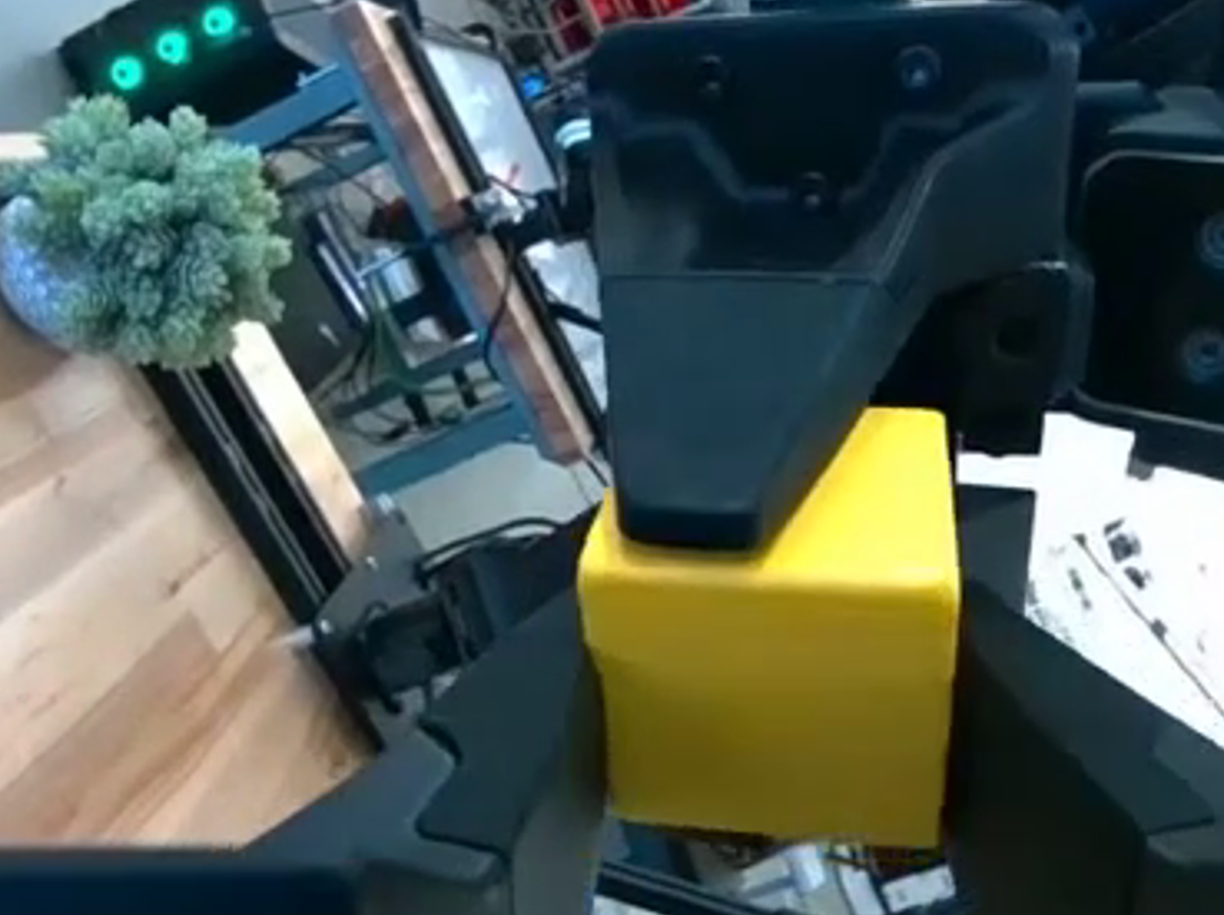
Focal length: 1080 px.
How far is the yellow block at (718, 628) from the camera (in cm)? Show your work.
Physical span ~ 3.0 cm
Edge pixels: (582, 628), (956, 628)
Span in the image = 956 - 582 = 374 px
Depth = focal length * physical span / span in the image = 1080 * 3.0 / 374 = 8.7 cm
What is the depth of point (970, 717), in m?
0.085
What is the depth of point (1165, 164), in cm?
15.5
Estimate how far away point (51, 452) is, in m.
0.564
